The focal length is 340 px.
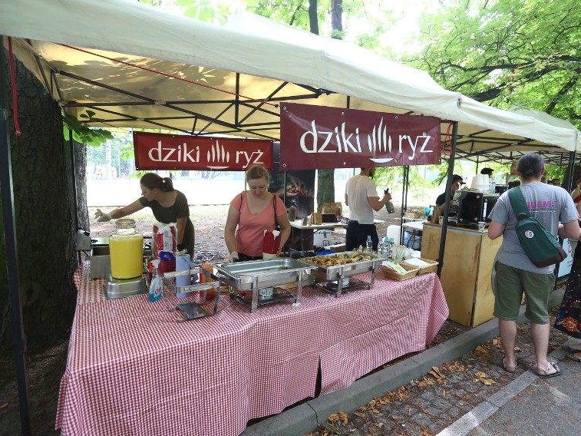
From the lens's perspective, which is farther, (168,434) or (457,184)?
(457,184)

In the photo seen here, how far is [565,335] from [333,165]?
3.91m

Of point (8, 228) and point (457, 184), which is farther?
point (457, 184)

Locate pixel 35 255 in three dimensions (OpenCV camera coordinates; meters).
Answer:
(-2.37, 0.35, 3.22)

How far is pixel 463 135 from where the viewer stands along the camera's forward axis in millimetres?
5391

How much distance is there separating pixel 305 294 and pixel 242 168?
9.28ft

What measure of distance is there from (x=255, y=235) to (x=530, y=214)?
2.46m

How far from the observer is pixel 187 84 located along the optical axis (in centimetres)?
365

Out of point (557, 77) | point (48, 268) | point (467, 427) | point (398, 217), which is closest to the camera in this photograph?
point (467, 427)

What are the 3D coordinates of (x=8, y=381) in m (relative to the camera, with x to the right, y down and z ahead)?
(-2.34, 1.36, 2.89)

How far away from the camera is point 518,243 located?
2.97m

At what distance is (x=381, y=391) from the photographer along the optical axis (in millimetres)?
2857

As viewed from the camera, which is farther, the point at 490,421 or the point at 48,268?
the point at 48,268

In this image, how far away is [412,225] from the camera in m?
7.15

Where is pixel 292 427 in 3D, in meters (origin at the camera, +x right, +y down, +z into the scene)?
(0.01, 1.44, 2.34)

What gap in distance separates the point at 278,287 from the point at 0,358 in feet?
8.86

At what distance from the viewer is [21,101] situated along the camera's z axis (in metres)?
3.03

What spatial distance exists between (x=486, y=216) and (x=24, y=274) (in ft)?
16.6

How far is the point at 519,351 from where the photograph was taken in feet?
11.9

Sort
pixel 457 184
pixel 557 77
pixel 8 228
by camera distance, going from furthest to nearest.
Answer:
pixel 557 77 > pixel 457 184 > pixel 8 228

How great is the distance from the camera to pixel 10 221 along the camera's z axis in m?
1.66

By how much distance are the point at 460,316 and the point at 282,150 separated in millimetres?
3272

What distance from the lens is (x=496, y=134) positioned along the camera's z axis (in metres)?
5.76
